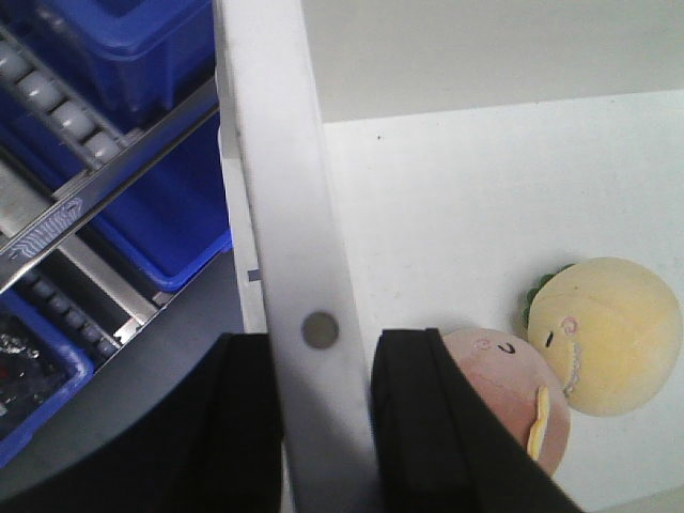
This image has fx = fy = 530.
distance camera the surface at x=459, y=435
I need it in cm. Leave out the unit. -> 7.4
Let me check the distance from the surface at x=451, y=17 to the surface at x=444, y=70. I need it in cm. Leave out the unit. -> 5.4
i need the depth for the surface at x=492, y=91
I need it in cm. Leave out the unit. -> 35.0
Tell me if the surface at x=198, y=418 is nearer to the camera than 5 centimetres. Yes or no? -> No.
